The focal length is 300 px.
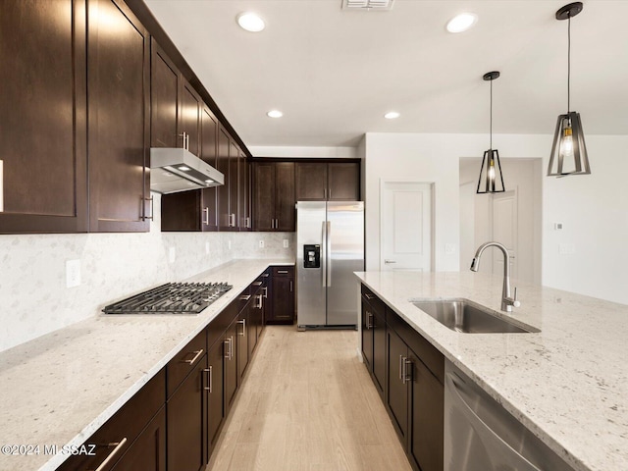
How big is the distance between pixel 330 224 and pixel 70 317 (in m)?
3.05

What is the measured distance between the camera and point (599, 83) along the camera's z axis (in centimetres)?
271

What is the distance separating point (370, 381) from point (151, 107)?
2644mm

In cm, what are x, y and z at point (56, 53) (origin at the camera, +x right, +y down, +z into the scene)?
(-80, -57, 92)

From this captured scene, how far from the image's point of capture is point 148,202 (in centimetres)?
152

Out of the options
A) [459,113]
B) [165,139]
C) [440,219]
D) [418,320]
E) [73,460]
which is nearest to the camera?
[73,460]

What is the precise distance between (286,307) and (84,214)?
3459 mm

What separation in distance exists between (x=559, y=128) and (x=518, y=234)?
10.1 ft

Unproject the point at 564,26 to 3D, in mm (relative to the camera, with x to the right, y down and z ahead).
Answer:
(1644, -1367, 1936)

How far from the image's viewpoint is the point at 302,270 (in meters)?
4.12

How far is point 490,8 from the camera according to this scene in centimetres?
177

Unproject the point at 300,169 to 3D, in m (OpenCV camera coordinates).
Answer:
(-0.20, -1.00, 4.47)

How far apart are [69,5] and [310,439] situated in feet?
7.94

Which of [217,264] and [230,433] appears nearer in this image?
[230,433]

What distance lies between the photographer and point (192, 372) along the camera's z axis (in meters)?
1.36

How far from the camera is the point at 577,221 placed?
4121 millimetres

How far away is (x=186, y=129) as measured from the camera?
2.05 meters

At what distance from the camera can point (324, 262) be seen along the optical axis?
13.3ft

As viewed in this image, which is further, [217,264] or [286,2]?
[217,264]

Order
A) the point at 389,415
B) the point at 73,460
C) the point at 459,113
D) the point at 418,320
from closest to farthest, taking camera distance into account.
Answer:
the point at 73,460, the point at 418,320, the point at 389,415, the point at 459,113

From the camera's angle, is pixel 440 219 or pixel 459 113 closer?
pixel 459 113

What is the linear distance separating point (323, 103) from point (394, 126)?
1170mm

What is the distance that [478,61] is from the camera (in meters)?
2.33
